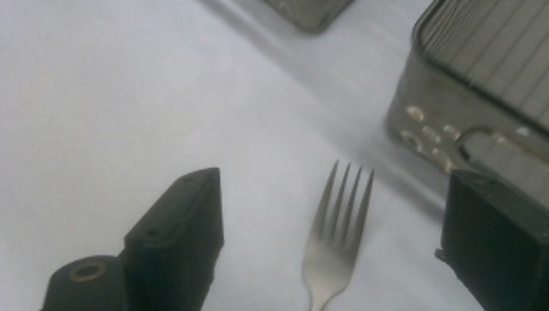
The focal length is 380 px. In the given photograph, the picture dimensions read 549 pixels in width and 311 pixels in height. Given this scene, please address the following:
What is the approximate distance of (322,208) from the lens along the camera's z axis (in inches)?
7.24

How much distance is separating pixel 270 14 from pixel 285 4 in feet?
0.071

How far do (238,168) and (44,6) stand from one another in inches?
6.19

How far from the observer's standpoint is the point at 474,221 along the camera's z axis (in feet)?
0.275

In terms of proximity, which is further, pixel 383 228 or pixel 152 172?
pixel 152 172

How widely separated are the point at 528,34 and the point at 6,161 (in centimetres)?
28.6

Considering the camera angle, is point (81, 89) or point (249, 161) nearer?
point (249, 161)

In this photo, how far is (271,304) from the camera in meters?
0.176

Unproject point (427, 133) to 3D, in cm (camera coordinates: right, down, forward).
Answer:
(6.4, -0.9, 15.6)

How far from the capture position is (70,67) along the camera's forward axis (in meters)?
0.223

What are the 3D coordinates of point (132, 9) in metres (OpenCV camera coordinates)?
(-0.082, -0.085, 0.228)

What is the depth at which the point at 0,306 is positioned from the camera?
192 millimetres

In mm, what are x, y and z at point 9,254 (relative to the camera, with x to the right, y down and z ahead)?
(-134, 50, 199)

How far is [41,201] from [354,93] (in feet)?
0.566

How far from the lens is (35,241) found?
19.8 cm

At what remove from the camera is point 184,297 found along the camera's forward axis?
0.242 feet

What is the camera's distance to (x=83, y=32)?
228 millimetres

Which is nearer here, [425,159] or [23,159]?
[425,159]

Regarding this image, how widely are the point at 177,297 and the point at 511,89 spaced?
190 mm

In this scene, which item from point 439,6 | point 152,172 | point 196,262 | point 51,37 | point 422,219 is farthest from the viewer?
point 51,37

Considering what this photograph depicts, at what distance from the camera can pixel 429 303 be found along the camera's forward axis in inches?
6.56

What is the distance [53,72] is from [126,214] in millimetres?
95

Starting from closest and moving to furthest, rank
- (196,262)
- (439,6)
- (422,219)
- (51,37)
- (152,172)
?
(196,262), (439,6), (422,219), (152,172), (51,37)
